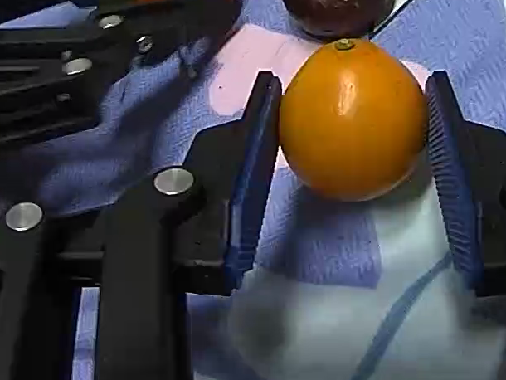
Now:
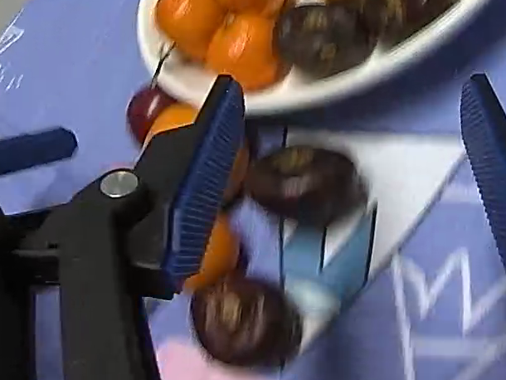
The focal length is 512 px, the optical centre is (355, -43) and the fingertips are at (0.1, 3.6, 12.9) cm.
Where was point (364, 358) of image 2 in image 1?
[464, 10]
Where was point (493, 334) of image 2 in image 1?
out of view
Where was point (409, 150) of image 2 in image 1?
out of view
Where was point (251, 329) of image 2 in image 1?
out of view
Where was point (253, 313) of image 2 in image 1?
out of view
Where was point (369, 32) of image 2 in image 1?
out of view
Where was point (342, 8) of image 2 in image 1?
out of view
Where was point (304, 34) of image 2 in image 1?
out of view
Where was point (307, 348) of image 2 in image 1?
[400, 8]
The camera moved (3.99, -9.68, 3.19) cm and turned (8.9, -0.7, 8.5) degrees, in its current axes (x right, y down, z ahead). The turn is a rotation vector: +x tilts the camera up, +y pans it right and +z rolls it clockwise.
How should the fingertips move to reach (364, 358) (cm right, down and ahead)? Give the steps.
In image 1: (464, 10)
Lens distortion: too large to triangulate
Estimated depth ≈ 13.4 cm
Right of the camera ≈ 0.3 cm
Down from the camera ≈ 13.6 cm
Offset = (right, down, depth) - fingertips = (0.3, 13.6, 13.4) - (0.1, 3.6, 12.9) = (0.2, 10.0, 0.5) cm
Between the fingers? no
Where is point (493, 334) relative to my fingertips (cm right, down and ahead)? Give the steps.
In image 1: out of view, so can't triangulate
Estimated depth ≈ 12.5 cm
Right of the camera ≈ 4.4 cm
Down from the camera ≈ 11.9 cm
Offset = (right, down, depth) - fingertips = (4.4, 11.9, 12.5) - (0.1, 3.6, 12.9) = (4.3, 8.3, -0.4) cm
Between the fingers? no
